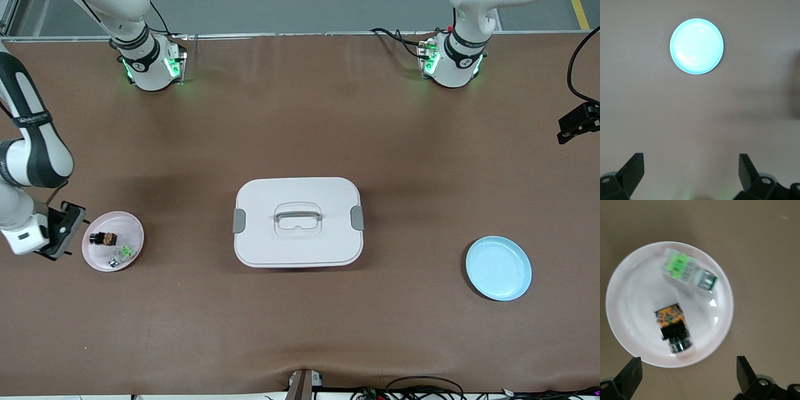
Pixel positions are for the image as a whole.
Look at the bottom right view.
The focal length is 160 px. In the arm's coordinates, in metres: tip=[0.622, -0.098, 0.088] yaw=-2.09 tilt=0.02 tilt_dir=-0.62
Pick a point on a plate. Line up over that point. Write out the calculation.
Plate: at (627, 304)
Where the gripper would land: (691, 334)
Offset right in the picture ~ -0.099 m
Offset up in the picture ~ 0.046 m
Picture right, in the arm's axes = (cos(yaw), sin(yaw)) = (cos(-2.09), sin(-2.09)) = (-0.496, -0.868)
Picture up, in the arm's axes = (-sin(yaw), cos(yaw)) = (0.868, -0.496)
Move = offset right * picture right + offset up * picture up = -0.099 * (-0.496, -0.868) + 0.046 * (0.868, -0.496) = (0.089, 0.063) m
New position = tip + move = (0.622, -0.098) + (0.089, 0.063) = (0.711, -0.035) m
Length of the move = sqrt(0.089**2 + 0.063**2) = 0.109 m
Lined up to begin with (within 0.02 m)? 0.109 >= 0.02, so no
